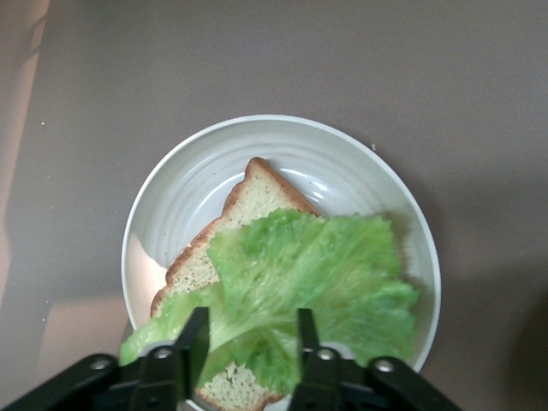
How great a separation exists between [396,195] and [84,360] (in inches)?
6.25

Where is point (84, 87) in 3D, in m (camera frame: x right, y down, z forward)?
(-0.153, -0.095, 0.262)

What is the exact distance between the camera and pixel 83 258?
0.272m

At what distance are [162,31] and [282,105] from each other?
109 mm

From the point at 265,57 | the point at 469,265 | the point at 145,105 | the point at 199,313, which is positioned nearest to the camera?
the point at 199,313

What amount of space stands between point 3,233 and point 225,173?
0.228 metres

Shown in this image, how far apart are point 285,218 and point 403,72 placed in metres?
0.114

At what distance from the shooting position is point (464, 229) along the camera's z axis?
0.194 metres

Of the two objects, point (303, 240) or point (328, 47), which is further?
point (328, 47)

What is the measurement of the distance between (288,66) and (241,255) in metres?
0.127

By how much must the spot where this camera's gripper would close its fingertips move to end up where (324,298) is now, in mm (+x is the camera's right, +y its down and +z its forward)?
(35, -13, 5)

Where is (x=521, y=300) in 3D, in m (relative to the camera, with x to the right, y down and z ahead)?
(0.140, 0.054, 0.187)

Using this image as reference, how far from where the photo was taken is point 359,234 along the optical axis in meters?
0.171

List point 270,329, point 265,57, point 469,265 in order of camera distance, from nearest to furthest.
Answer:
point 270,329
point 469,265
point 265,57

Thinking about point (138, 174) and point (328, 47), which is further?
point (138, 174)

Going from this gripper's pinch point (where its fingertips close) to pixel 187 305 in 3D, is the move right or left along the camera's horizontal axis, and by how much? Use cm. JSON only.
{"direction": "left", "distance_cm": 3.8}

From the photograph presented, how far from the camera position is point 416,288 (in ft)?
0.602

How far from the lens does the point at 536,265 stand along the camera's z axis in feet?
0.606

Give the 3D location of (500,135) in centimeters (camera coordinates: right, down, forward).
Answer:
(12.7, -4.0, 18.6)

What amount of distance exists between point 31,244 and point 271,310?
0.793 feet

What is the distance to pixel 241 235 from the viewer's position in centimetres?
19.0

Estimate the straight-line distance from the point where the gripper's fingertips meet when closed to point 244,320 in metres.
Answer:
0.011

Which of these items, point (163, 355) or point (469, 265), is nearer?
point (163, 355)

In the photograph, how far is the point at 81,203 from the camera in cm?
26.9

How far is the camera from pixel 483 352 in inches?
7.64

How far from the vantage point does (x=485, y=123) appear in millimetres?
188

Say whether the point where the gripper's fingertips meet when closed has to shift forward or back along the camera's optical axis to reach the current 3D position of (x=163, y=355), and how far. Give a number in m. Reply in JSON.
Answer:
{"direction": "back", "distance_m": 0.049}
